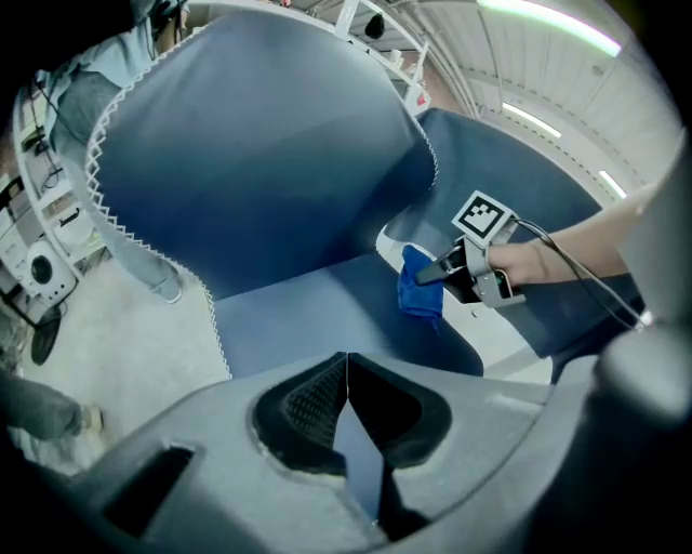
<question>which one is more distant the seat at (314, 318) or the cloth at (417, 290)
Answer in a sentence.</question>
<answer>The cloth is further away.</answer>
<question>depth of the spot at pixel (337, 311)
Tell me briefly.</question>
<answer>10.6 in, roughly.</answer>
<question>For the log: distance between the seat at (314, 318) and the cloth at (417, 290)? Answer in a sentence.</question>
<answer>They're about 7.6 in apart.</answer>
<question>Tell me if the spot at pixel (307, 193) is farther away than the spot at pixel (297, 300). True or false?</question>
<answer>false</answer>
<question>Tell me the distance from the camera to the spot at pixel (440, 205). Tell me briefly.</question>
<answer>12.2 in or so.</answer>
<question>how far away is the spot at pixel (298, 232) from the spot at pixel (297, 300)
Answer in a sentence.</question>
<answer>I get 4.3 in.</answer>
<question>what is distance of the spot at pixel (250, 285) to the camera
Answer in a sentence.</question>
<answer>That's 9.4 in.</answer>
